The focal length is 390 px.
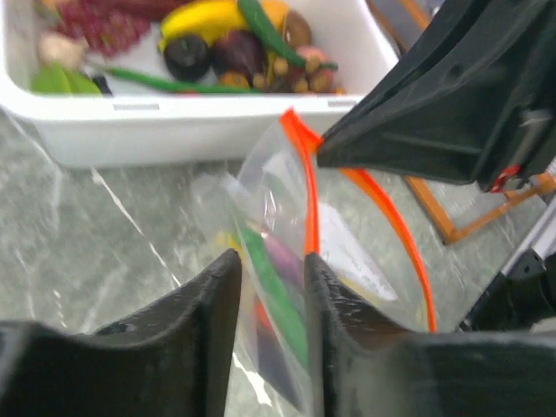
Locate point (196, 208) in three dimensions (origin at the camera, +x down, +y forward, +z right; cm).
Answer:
(0.0, 47.1, -9.8)

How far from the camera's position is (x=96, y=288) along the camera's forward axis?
15.65 inches

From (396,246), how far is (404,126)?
15.06 inches

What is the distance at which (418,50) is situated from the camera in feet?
0.570

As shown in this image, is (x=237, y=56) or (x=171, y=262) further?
(x=237, y=56)

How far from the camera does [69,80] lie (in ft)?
1.299

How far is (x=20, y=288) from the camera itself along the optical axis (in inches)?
14.83

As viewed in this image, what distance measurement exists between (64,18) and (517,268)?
2.337ft

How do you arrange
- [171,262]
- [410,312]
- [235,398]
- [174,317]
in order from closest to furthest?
[174,317] → [235,398] → [171,262] → [410,312]

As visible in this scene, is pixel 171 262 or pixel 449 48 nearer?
pixel 449 48

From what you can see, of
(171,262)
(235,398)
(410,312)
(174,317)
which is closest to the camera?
(174,317)

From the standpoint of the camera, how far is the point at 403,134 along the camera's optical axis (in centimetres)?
18.5

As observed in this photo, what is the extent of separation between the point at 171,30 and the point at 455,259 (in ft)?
1.648

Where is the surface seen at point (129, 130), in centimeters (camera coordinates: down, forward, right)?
(-7.3, 36.7, -13.9)

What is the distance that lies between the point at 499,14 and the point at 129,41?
486 mm

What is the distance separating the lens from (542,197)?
69.1 centimetres

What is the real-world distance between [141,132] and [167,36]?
0.198 m

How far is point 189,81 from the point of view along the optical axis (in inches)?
20.41

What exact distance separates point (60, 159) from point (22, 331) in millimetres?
434

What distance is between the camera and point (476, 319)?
523mm

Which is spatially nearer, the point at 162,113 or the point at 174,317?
the point at 174,317

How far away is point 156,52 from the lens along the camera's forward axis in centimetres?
54.1

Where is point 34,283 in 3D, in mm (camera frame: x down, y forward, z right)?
(74, 382, -237)
